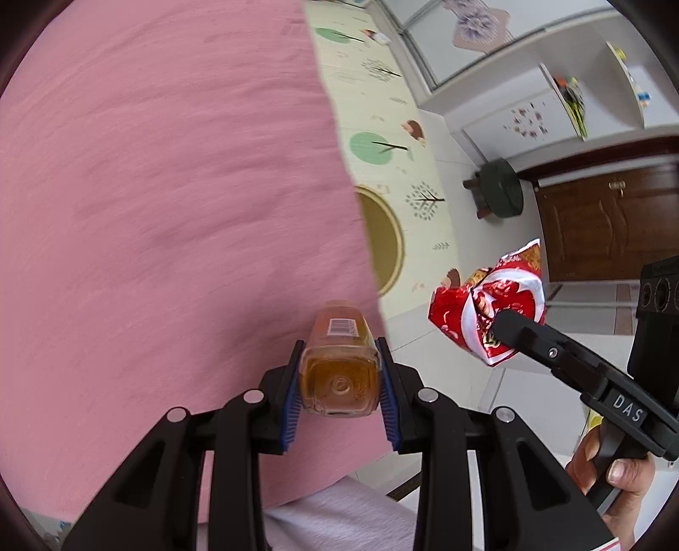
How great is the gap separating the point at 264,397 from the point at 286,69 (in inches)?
14.96

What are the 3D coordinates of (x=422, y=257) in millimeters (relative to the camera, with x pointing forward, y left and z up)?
(1035, -337, 107)

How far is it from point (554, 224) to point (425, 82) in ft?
5.619

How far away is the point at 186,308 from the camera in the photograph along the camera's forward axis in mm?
207

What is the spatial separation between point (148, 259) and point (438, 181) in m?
1.213

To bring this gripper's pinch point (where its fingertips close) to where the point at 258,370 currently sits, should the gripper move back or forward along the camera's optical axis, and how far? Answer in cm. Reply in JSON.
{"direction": "forward", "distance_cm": 10.3}

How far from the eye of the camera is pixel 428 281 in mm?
1050

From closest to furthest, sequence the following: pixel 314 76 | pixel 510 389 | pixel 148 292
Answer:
pixel 148 292, pixel 314 76, pixel 510 389

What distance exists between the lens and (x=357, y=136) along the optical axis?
90.5 centimetres

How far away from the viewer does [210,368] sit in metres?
0.213

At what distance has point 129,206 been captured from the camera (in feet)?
0.591

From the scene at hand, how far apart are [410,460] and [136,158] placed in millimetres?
1408

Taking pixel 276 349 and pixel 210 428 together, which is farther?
pixel 276 349

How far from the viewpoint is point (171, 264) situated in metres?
0.202

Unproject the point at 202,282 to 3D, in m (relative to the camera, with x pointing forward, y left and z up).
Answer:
(0.216, 0.126, 0.001)

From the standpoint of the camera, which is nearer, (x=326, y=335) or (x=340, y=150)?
(x=326, y=335)

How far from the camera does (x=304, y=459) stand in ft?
0.793

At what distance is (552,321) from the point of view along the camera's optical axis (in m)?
1.284

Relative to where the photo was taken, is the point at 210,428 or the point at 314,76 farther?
the point at 314,76

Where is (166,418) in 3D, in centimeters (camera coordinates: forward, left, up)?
(5.8, 5.3, -4.1)

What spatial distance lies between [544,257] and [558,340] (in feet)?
8.050

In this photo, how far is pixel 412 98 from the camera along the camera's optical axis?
107.5 cm

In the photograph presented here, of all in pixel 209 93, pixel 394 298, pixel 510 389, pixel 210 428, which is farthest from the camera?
pixel 510 389

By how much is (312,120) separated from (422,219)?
2.797 feet

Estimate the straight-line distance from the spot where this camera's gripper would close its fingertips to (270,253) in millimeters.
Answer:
150

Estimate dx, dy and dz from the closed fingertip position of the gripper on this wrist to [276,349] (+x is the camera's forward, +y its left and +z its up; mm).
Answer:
(114, 62, -30)

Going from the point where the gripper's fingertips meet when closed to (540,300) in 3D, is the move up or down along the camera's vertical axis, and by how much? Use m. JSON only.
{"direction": "up", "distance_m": 0.026}
